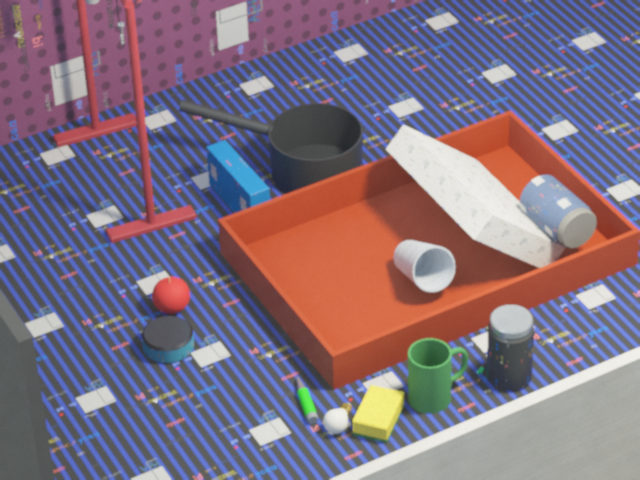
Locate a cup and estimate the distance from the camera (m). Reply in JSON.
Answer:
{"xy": [425, 264], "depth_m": 3.691}

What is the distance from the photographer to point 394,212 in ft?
12.559

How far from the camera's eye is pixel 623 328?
11.762ft

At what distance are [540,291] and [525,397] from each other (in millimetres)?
378

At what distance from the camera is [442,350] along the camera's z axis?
343.5cm

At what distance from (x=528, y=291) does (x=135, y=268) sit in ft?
2.237

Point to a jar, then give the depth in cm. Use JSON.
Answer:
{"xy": [558, 211], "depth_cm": 362.2}

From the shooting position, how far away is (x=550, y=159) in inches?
151.14

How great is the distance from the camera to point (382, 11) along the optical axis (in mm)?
4301

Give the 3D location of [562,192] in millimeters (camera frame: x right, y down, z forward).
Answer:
(410, -80, 3651)

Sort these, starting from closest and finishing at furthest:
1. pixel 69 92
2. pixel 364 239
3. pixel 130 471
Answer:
1. pixel 130 471
2. pixel 364 239
3. pixel 69 92

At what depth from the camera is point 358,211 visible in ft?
12.575

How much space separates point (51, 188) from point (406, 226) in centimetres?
65.3

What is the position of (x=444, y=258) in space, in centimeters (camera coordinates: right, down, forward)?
(21.0, 3.1, 363.8)

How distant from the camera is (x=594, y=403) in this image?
3.342 metres

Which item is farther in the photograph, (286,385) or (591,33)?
(591,33)

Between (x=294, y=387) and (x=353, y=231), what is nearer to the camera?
(x=294, y=387)

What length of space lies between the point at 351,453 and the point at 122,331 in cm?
48.0

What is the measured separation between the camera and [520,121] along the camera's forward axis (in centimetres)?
390.2
